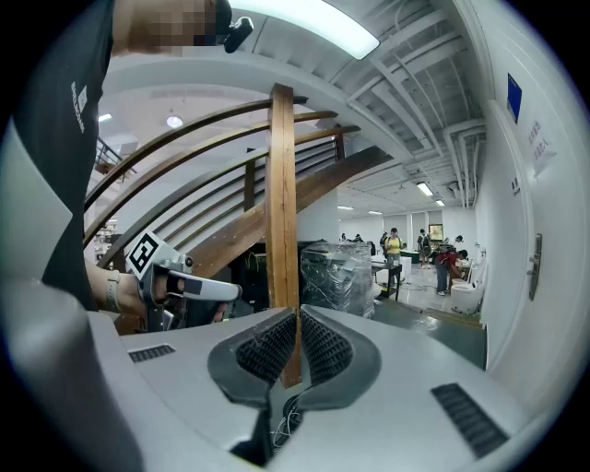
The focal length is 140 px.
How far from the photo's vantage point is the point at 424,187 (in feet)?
8.256

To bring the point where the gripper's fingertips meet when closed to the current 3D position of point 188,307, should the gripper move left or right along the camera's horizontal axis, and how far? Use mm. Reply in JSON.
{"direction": "left", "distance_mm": 175}

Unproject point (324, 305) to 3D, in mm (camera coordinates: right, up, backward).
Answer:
(264, -669, -1277)

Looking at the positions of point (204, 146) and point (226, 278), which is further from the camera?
point (226, 278)

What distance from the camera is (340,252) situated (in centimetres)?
122.2

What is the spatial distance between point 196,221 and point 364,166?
2344 mm

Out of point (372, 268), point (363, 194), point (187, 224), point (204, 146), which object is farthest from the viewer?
point (363, 194)

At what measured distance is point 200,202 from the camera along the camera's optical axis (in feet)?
5.886

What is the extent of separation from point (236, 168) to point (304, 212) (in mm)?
1890

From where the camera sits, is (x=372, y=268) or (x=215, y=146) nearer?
(x=215, y=146)

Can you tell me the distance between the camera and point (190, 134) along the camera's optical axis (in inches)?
64.64

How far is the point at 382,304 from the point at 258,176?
3055 mm

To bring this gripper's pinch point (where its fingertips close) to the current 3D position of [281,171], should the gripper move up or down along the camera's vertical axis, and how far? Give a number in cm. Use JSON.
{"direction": "up", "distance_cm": 45.4}

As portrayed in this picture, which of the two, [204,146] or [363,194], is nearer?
[204,146]

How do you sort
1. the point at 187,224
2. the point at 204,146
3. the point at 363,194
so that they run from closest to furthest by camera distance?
1. the point at 204,146
2. the point at 187,224
3. the point at 363,194

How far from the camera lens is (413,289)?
2.969 m

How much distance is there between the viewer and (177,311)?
17.4cm

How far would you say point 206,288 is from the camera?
18.0 cm

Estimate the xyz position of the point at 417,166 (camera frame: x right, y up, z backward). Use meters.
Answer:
(2.636, 1.577, -2.328)

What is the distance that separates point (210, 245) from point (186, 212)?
1516 mm

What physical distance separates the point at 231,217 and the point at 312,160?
1.941 m

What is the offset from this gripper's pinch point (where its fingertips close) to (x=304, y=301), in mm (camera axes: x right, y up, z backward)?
(82, -673, -1380)

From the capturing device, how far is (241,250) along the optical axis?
838 mm

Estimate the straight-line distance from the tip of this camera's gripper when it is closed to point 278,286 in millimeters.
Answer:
724

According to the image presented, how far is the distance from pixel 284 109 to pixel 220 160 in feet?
5.592

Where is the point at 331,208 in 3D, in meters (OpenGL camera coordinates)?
(0.719, 0.617, -2.918)

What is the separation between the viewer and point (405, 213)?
4618 millimetres
